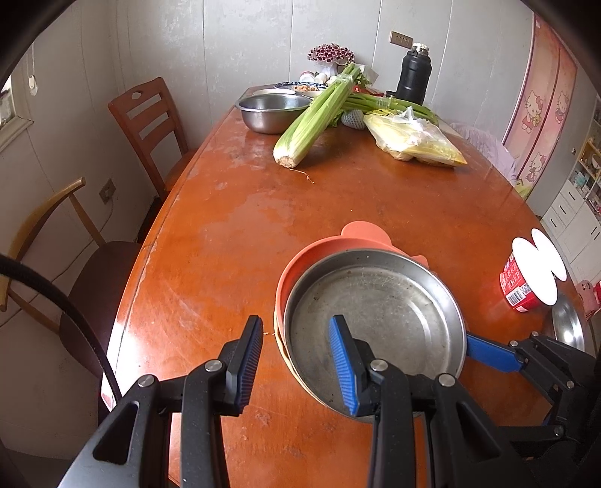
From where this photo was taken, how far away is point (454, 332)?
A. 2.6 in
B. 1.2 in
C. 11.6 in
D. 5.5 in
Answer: D
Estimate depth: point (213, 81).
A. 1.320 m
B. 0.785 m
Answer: B
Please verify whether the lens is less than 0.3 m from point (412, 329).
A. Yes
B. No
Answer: A
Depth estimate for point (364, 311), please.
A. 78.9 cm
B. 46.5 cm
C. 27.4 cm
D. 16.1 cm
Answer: D
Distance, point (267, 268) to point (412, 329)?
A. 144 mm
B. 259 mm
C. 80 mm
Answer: A
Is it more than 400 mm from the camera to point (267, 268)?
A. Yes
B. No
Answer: B
